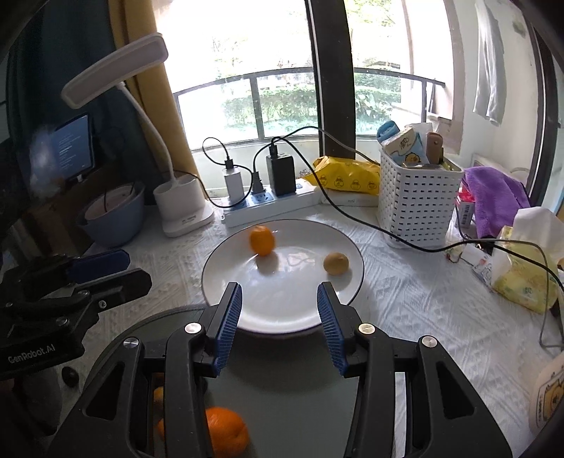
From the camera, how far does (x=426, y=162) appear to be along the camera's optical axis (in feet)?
0.706

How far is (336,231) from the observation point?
0.267 metres

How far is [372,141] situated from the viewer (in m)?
1.748

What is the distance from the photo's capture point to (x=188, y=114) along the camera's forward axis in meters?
1.585

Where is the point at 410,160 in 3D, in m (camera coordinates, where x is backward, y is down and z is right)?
(-0.217, -0.085, 0.160)

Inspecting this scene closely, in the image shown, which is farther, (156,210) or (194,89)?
(194,89)

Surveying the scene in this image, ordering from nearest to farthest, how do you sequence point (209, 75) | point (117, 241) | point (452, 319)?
point (452, 319), point (117, 241), point (209, 75)

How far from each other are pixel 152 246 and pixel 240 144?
5.311 ft

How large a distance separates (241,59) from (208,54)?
11.06 inches

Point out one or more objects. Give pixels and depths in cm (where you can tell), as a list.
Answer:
- black cable (388, 233)
- small tan fruit (336, 262): 22.8 cm
- white plate (300, 310): 20.6 cm
- grey round tray (282, 395): 14.1 cm
- tissue pack (525, 278)
- purple cloth (494, 197)

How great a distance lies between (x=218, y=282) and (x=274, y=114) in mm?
1743

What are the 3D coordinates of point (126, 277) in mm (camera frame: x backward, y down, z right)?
(-106, 29, -93)

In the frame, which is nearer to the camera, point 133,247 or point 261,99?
point 133,247

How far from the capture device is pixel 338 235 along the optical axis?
0.262 m

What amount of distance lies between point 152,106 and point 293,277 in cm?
36.7

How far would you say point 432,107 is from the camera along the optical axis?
1.433 meters

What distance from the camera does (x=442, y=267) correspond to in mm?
217

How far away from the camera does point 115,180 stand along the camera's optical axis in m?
0.426
